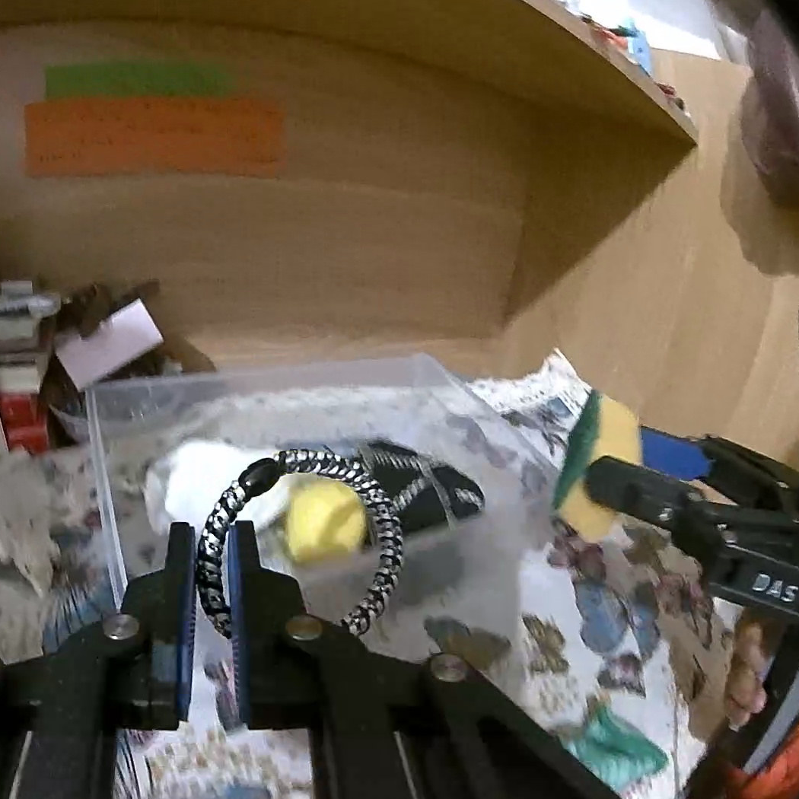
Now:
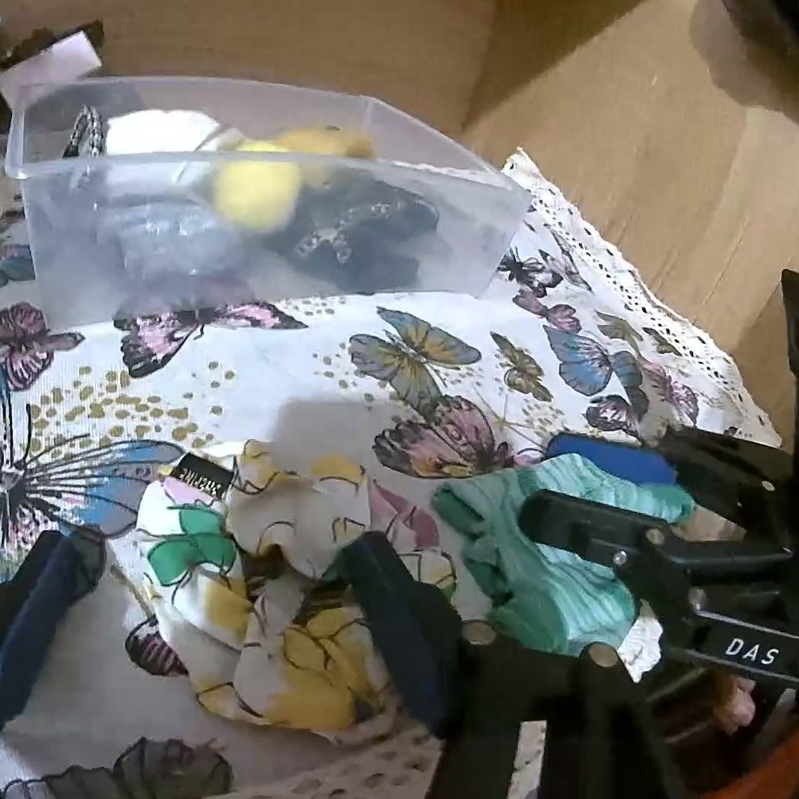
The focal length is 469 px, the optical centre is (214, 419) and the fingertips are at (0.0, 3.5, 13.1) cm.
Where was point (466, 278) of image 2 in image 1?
[506, 550]
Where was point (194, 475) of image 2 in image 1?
out of view
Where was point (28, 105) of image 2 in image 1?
[96, 399]
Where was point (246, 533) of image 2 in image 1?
out of view
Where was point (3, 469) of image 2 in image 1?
out of view
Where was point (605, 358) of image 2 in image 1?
[623, 610]
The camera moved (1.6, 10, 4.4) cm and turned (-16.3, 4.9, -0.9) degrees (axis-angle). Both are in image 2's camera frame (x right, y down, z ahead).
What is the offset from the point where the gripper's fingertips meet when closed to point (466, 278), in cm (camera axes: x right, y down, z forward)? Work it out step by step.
Same point in image 1: (506, 550)
Lens distortion: too large to triangulate
Estimated depth ≈ 23.6 cm
Right of the camera ≈ 14.7 cm
Down from the camera ≈ -8.3 cm
From the fingertips = (right, down, depth) - fingertips = (14.7, -8.3, 23.6) - (0.0, 3.5, 13.1) = (14.7, -11.8, 10.5) cm
Between the fingers? no
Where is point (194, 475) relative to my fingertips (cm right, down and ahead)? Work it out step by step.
Same point in image 1: out of view, so can't triangulate
Estimated depth ≈ 12.2 cm
Right of the camera = (x - centre x) × depth / focal length = (194 - 214) × 12.2 / 469 = -0.5 cm
Down from the camera = (y - centre y) × depth / focal length = (475 - 419) × 12.2 / 469 = 1.5 cm
From the fingertips = (right, down, depth) - fingertips = (-0.5, 1.5, 12.2) - (0.0, 3.5, 13.1) = (-0.5, -2.0, -0.9) cm
Between the fingers? no
